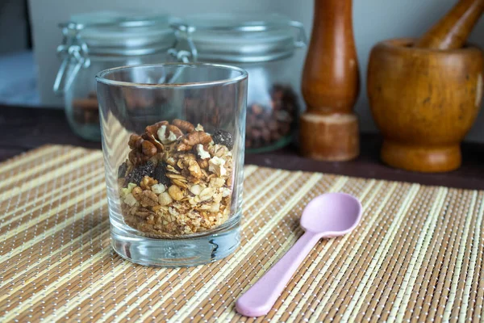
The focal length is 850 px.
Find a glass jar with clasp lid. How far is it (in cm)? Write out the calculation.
Pixel: (261, 67)
Opposite edges: (218, 14), (294, 132)
Size in the image = √((294 − 218)² + (132 − 14)²) = 140 px
Actual size ≈ 9.4 cm
Distance = focal length × actual size ÷ size in the image = 850 × 9.4 ÷ 140 = 57.1 cm
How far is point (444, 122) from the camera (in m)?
0.524
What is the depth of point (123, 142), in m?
0.398
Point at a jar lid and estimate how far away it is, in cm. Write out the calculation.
Pixel: (243, 36)
Opposite edges: (175, 28), (306, 41)
Size in the image = √((306 − 175)² + (41 − 28)²) = 132 px
Actual size ≈ 8.8 cm
Distance = focal length × actual size ÷ size in the image = 850 × 8.8 ÷ 132 = 56.7 cm
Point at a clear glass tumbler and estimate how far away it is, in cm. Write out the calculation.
Pixel: (173, 161)
Opposite edges: (172, 64), (175, 266)
Size in the image = √((175 − 172)² + (266 − 64)²) = 202 px
Actual size ≈ 9.3 cm
Distance = focal length × actual size ÷ size in the image = 850 × 9.3 ÷ 202 = 39.1 cm
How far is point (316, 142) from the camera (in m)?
0.567
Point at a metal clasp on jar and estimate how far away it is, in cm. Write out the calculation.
Pixel: (70, 56)
Opposite edges: (62, 94), (77, 23)
Size in the image = √((77 − 62)² + (94 − 23)²) = 73 px
Actual size ≈ 5.0 cm
Distance = focal length × actual size ÷ size in the image = 850 × 5.0 ÷ 73 = 58.2 cm
